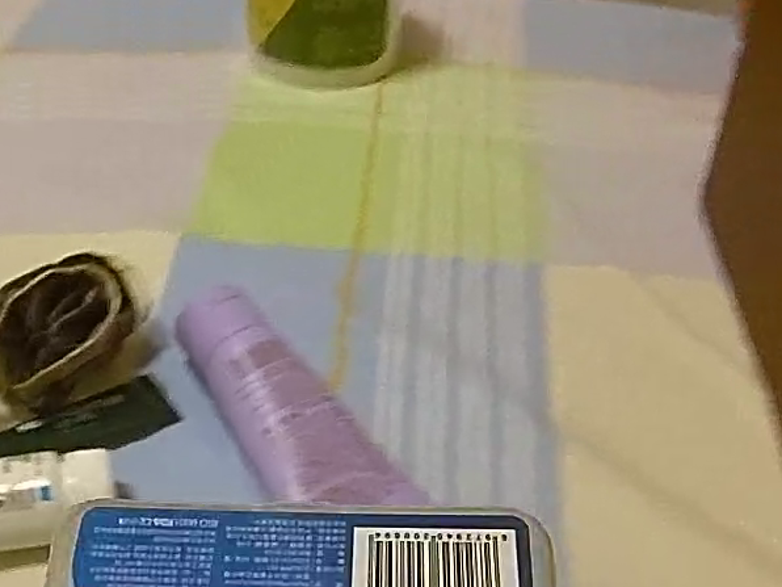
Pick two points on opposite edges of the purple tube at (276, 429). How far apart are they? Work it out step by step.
True size: about 3.6 cm
Edges: (241, 460), (327, 385)
Size in pixels = sqrt((327 - 241)^2 + (460 - 385)^2) = 114 px
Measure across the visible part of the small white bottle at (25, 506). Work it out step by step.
True size: about 2.7 cm
Edges: (24, 456), (26, 550)
Size in pixels = sqrt((26 - 24)^2 + (550 - 456)^2) = 94 px
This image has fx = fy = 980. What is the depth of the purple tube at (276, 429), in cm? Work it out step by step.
Distance = focal length * true size / size in pixels = 980 * 3.6 / 114 = 30.9 cm
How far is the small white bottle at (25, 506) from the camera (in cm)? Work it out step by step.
Distance = focal length * true size / size in pixels = 980 * 2.7 / 94 = 28.1 cm
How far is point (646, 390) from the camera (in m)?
0.331
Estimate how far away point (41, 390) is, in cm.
29.8
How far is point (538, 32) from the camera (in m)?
0.534
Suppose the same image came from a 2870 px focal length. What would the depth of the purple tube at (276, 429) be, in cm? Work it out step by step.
Distance = focal length * true size / size in pixels = 2870 * 3.6 / 114 = 90.6 cm
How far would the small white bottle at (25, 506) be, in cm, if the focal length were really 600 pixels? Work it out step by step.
Distance = focal length * true size / size in pixels = 600 * 2.7 / 94 = 17.2 cm
